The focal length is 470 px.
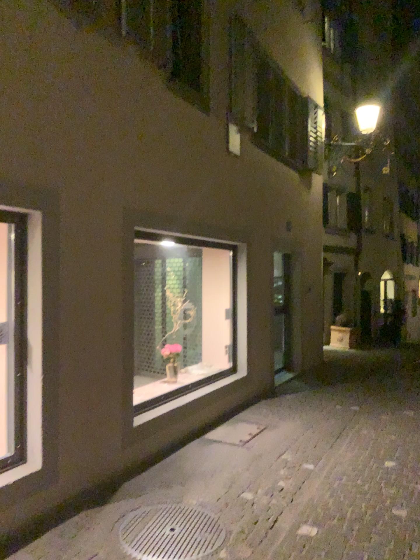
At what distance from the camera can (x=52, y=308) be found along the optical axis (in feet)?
10.4

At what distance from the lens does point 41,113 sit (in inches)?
122

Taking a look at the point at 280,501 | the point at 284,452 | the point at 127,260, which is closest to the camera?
the point at 280,501

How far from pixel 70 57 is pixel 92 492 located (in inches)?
124

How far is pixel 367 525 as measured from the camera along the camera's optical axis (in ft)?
10.1

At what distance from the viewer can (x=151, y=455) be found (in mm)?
4195

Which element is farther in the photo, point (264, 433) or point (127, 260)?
point (264, 433)

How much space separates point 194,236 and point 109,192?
1398 millimetres

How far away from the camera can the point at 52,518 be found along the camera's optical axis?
3.10 metres

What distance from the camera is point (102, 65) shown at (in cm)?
363

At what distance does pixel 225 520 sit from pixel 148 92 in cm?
351

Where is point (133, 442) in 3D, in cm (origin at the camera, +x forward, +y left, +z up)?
(395, 64, -142)

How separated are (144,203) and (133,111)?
778 mm

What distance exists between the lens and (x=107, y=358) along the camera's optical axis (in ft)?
12.1

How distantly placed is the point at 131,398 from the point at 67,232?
161 cm

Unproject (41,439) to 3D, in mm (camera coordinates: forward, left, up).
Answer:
(3086, 1103, -1092)

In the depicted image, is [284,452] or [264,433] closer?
[284,452]

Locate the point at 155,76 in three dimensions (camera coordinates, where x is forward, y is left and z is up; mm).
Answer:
(4316, 496, 1817)

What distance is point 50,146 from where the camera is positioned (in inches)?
125

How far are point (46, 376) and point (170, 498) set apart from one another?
4.30 feet

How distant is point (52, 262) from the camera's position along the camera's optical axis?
318 centimetres

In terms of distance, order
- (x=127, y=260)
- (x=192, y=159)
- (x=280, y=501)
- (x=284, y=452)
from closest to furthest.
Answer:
(x=280, y=501)
(x=127, y=260)
(x=284, y=452)
(x=192, y=159)

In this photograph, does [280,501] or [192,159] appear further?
[192,159]
